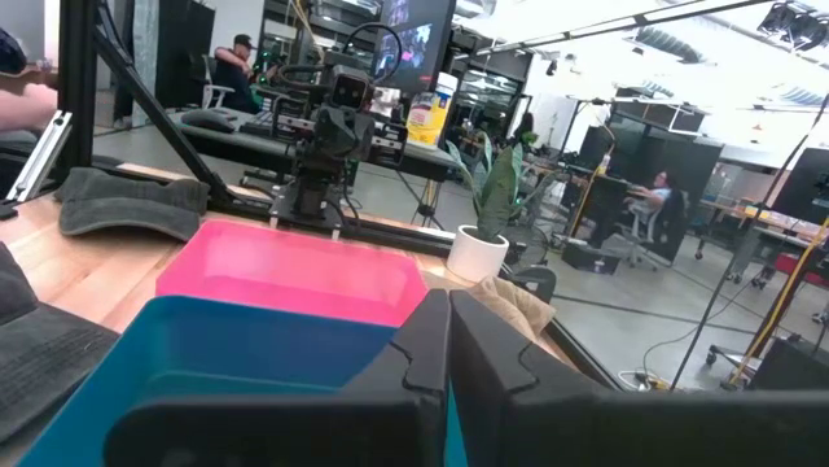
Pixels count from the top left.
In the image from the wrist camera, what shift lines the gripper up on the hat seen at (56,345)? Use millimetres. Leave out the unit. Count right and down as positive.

-258, +117

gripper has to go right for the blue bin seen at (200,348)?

no

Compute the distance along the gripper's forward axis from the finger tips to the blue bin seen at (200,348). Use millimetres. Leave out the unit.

190

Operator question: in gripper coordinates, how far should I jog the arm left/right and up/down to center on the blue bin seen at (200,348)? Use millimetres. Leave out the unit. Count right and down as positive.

-182, +148

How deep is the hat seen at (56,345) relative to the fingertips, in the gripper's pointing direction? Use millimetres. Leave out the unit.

148

